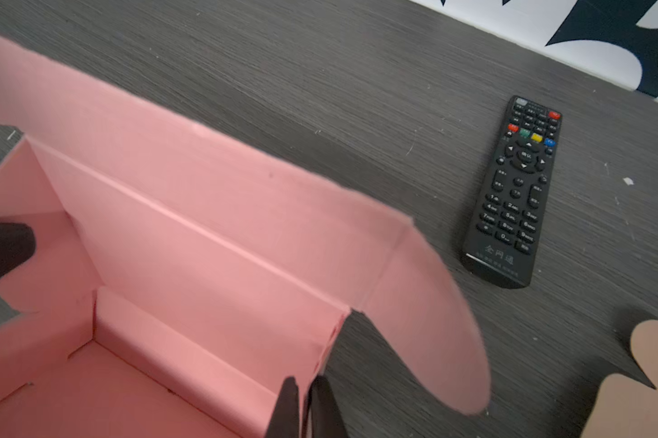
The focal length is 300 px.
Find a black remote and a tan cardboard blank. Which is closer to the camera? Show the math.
Black remote: at (501, 242), depth ≈ 20.6 cm
Tan cardboard blank: at (646, 428), depth ≈ 17.8 cm
Comparison: 17.8 < 20.6
Closer to the camera: tan cardboard blank
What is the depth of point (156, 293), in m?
0.157
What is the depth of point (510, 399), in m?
0.187
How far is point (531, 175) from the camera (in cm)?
23.6
